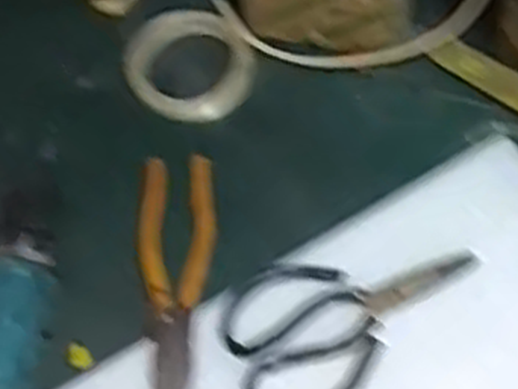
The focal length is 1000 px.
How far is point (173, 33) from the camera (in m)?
0.806
